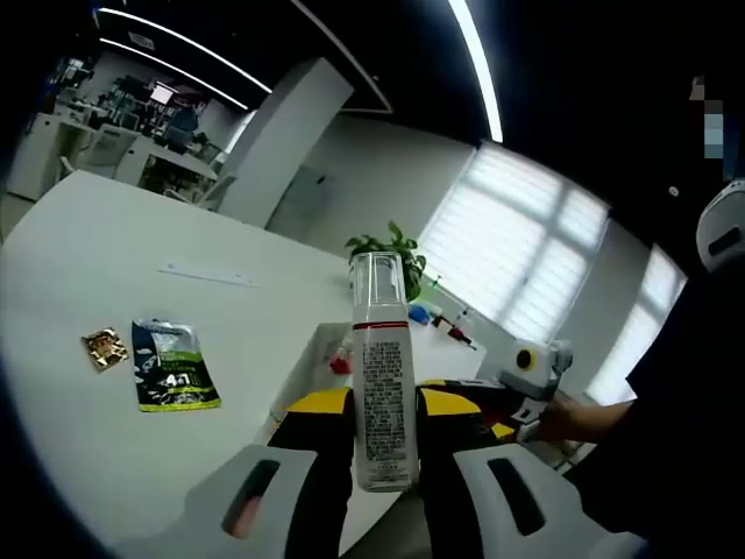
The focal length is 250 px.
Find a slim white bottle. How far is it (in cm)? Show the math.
Location: (384, 366)
Edge pixels: (352, 373), (412, 371)
Apparent size = sqrt((412 - 352)**2 + (373 - 371)**2) = 60 px
Actual size ~ 2.6 cm
Depth = focal length * actual size / apparent size = 250 * 2.6 / 60 = 10.8 cm
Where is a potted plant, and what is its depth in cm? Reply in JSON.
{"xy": [414, 262], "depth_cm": 114.6}
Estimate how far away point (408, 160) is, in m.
2.876
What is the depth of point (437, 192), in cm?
265.5
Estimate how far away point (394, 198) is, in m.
2.873
